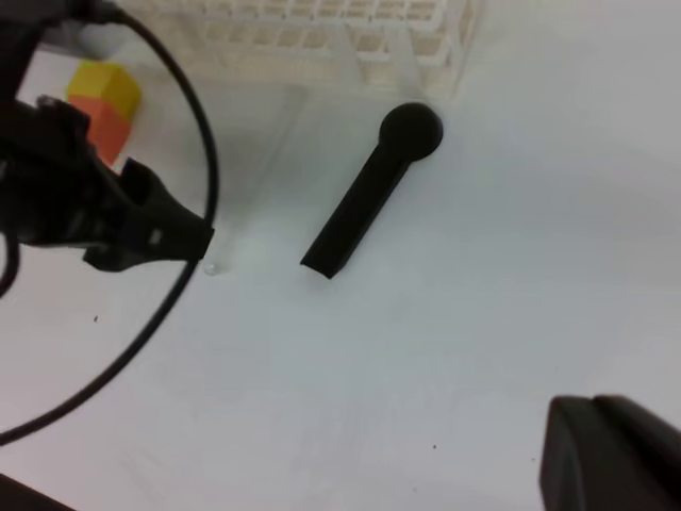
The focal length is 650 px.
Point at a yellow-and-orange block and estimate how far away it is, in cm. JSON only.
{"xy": [105, 101], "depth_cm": 46.2}
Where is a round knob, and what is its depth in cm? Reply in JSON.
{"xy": [411, 132], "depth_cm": 43.7}
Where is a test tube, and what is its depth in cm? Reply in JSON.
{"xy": [261, 181], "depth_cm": 46.4}
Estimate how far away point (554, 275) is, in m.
0.389
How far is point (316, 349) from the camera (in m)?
0.407
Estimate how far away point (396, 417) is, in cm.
37.9
